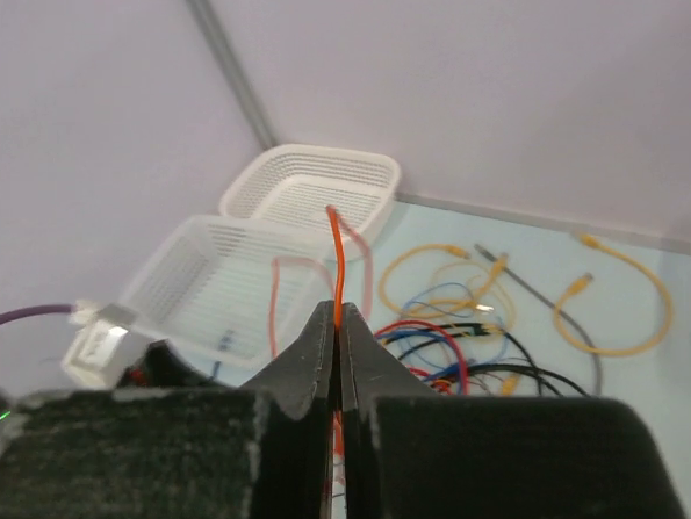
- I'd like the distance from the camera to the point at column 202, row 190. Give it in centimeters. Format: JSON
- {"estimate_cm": 92.2}
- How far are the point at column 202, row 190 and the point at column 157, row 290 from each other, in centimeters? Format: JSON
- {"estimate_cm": 22.1}
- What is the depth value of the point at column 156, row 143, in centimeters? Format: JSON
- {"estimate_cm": 80.7}
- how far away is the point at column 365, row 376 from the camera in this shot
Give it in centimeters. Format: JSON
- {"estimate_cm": 8.4}
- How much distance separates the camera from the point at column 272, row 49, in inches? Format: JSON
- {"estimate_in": 31.9}
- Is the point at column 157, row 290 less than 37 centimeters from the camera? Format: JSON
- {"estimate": false}
